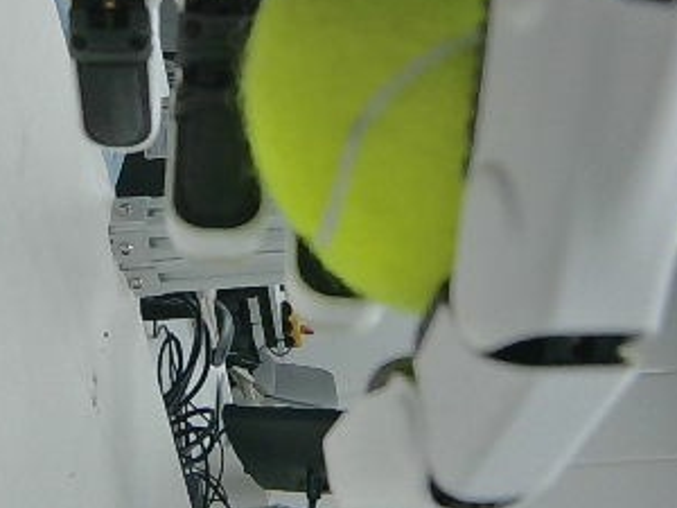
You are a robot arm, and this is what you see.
The spot at pixel (x=208, y=109) is at a depth of 17.3 centimetres.
The ball at (x=393, y=114) is at a depth of 9.7 centimetres.
The spot at pixel (x=104, y=116) is at a depth of 18.3 centimetres.
The spot at pixel (x=95, y=407) is at a depth of 63.0 centimetres.
